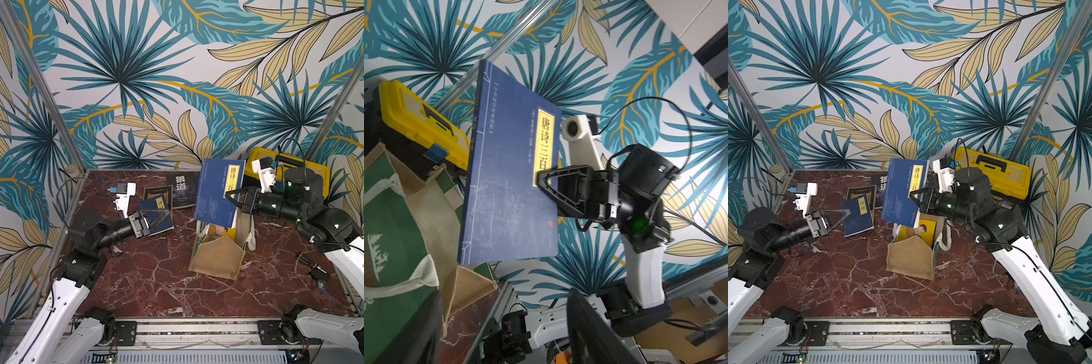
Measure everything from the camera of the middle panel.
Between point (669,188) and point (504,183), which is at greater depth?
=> point (669,188)
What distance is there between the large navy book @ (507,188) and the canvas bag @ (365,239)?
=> 221 millimetres
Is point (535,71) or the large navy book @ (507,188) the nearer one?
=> the large navy book @ (507,188)
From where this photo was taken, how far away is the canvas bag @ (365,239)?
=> 239 millimetres
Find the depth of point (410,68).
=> 585 millimetres
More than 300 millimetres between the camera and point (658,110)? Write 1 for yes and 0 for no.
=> 1
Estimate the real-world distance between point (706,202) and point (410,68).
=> 1033 millimetres
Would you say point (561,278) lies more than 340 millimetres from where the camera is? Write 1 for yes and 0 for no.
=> 1
